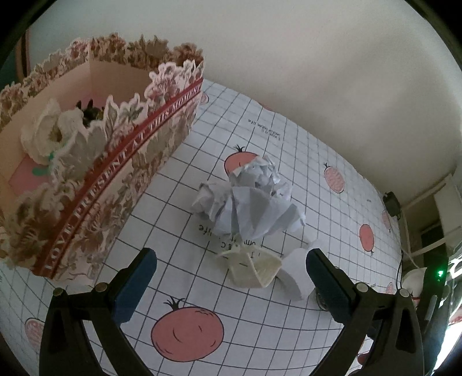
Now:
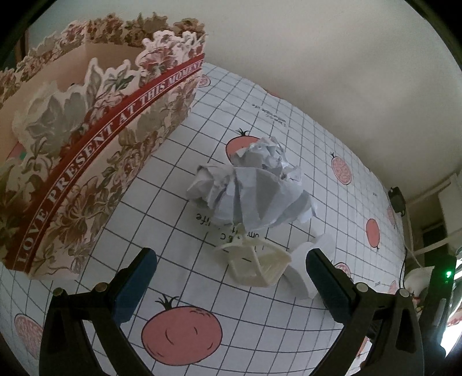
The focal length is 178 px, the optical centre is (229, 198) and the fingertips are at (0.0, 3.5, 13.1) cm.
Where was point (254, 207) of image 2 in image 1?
[248, 220]
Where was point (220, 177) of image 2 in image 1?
[219, 194]
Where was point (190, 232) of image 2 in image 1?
[194, 241]
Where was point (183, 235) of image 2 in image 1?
[188, 244]
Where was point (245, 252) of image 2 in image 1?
[242, 258]
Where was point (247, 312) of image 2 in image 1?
[246, 312]
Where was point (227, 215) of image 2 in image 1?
[226, 226]
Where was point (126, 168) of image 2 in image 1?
[137, 185]
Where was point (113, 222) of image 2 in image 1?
[124, 233]
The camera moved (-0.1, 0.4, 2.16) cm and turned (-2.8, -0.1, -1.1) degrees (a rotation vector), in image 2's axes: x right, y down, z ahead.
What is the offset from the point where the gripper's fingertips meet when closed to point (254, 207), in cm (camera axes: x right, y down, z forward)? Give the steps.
Same point in image 1: (248, 220)
Lens distortion: small
Corrected for the turn = (248, 220) rotated by (2.8, 0.1, 1.1) degrees = (248, 212)
Shift in x = 248 − 254 = -6 px, too small to triangulate
Depth by eye ≈ 11.3 cm
Right of the camera = (x − centre x) × depth / focal length = (254 − 229) × 11.3 / 178 = 1.6 cm
Down from the camera = (y − centre y) × depth / focal length = (207 − 198) × 11.3 / 178 = 0.6 cm
From the fingertips = (right, down, depth) − fingertips = (1.6, 0.6, 11.3) − (0.0, 3.5, 13.1) = (1.6, -2.9, -1.8) cm
Between the fingers? no
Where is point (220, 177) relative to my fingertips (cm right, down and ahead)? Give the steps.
Same point in image 1: (219, 194)
Lens distortion: small
Corrected for the turn = (219, 194) rotated by (2.8, 0.1, 1.1) degrees = (219, 185)
Shift in y = 185 − 177 = 8 px, too small to triangulate
Depth by eye ≈ 11.9 cm
Right of the camera = (x − centre x) × depth / focal length = (220 − 229) × 11.9 / 178 = -0.6 cm
Down from the camera = (y − centre y) × depth / focal length = (177 − 198) × 11.9 / 178 = -1.4 cm
From the fingertips = (right, down, depth) − fingertips = (-0.6, -1.4, 11.9) − (0.0, 3.5, 13.1) = (-0.6, -4.9, -1.2) cm
Between the fingers? no
